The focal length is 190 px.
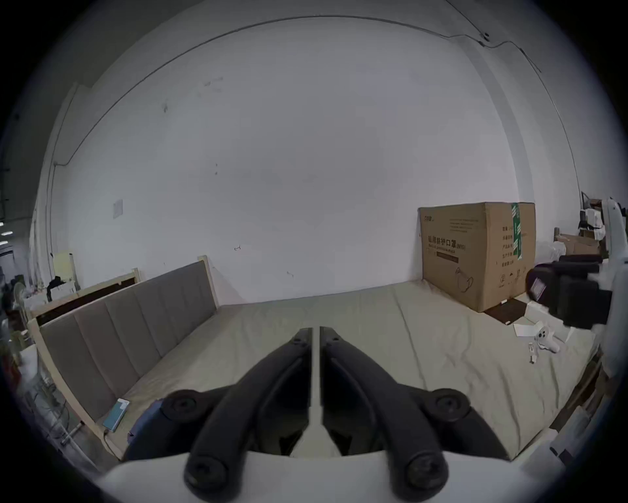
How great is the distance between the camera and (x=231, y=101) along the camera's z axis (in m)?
1.011

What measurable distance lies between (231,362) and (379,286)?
984mm

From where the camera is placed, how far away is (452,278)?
83.9cm

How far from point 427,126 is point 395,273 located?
113.0 cm

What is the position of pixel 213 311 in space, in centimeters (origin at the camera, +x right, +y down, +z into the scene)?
(-69.5, 40.7, 112.9)

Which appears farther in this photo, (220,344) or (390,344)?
(220,344)

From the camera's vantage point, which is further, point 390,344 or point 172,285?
point 172,285

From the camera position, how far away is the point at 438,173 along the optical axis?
3.518 feet

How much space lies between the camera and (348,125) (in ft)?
3.410

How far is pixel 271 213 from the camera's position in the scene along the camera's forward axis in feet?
3.762

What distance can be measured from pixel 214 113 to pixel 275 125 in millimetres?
542

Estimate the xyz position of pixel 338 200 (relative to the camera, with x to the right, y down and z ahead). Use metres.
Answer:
(0.151, -0.322, 1.128)

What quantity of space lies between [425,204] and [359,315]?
87.7cm

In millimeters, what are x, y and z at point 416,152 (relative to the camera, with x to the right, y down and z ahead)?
(713, -699, 1055)

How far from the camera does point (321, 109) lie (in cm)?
102.1

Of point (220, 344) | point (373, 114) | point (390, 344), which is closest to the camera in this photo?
point (390, 344)

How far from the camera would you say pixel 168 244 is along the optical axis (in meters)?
1.180

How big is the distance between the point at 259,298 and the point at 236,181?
815 mm

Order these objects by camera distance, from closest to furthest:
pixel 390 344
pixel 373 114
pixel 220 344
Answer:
pixel 390 344
pixel 220 344
pixel 373 114

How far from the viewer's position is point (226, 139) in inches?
42.00

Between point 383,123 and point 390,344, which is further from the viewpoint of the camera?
point 383,123

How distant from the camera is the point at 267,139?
1069 mm

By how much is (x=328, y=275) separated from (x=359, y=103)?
121.9cm
